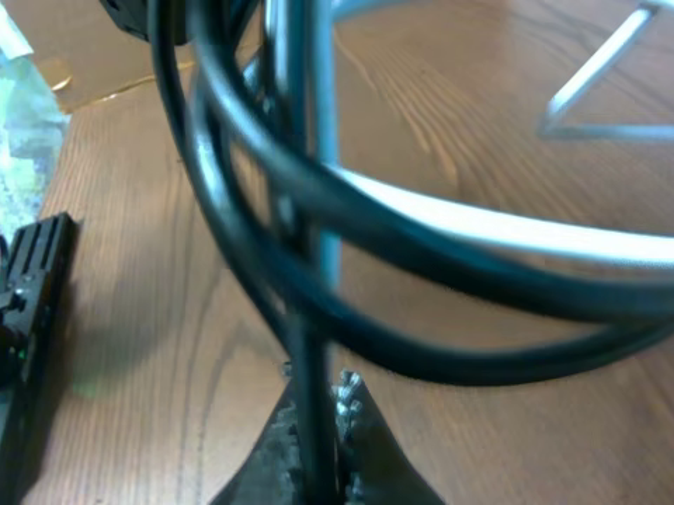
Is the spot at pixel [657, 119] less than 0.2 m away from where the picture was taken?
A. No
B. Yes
A
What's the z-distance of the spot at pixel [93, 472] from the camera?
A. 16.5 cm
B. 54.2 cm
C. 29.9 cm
C
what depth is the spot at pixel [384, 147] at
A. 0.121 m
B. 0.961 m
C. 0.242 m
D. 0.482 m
D
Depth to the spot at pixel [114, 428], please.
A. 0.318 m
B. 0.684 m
A
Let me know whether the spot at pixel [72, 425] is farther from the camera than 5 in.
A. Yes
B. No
A
